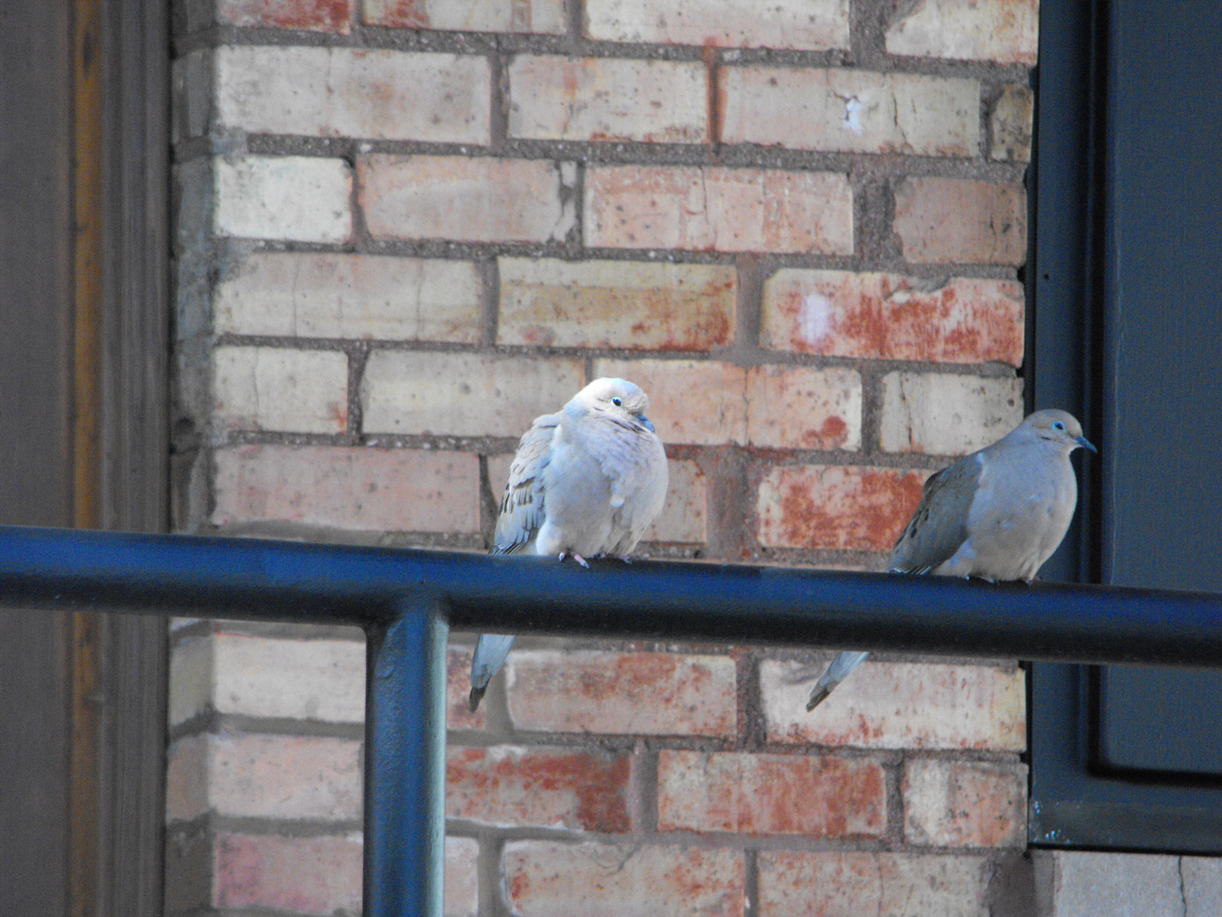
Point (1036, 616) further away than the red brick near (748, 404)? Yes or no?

No

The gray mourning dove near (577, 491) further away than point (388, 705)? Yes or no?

Yes

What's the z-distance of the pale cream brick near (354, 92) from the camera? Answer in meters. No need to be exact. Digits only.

1.3

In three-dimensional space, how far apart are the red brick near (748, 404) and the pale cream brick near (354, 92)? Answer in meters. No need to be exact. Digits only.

0.4

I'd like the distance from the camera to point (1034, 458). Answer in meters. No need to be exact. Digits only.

1.2

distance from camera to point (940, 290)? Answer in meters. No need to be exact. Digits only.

1.3

